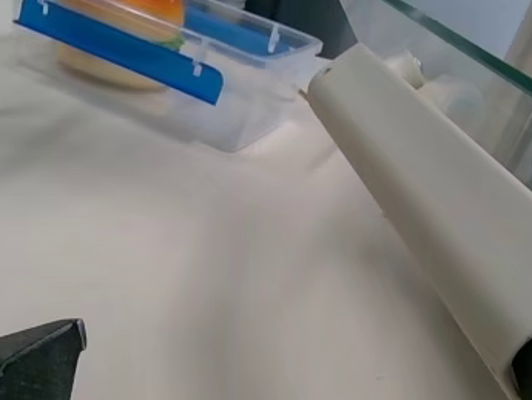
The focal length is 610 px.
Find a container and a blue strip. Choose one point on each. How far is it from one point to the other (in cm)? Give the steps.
Container: at (232, 71), depth ≈ 37.0 cm
Blue strip: at (142, 56), depth ≈ 36.3 cm
Offset in the image plane ≈ 5.3 cm
Depth offset = 37.0 - 36.3 = 0.7 cm
Total distance = √(offset in the image plane² + depth offset²) = √(5.3² + 0.7²) = 5.3 cm
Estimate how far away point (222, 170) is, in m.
0.379
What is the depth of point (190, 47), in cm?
36.8
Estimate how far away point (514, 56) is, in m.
0.274
